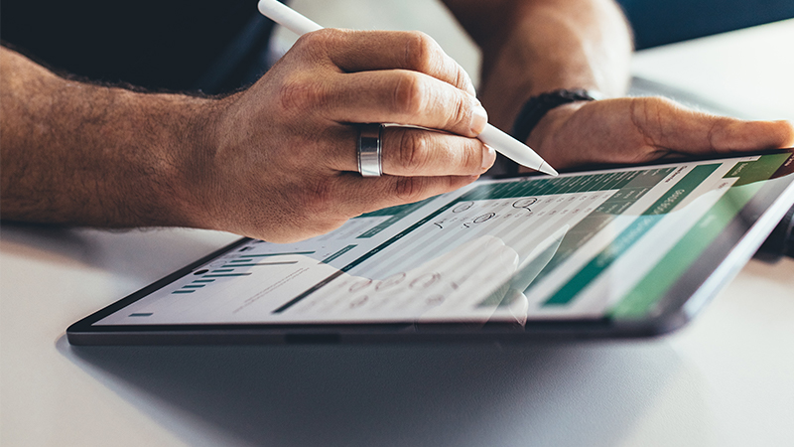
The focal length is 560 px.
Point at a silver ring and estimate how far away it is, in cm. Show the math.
Pixel: (370, 150)
Opposite edges: (369, 176), (370, 123)
Span in pixels = sqrt((370 - 369)**2 + (176 - 123)**2) = 53 px
Actual span ~ 2.2 cm
Distance = focal length * actual span / span in pixels = 560 * 2.2 / 53 = 23.2 cm
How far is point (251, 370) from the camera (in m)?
0.23
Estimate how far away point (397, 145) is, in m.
0.23
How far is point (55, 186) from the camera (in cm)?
31.3
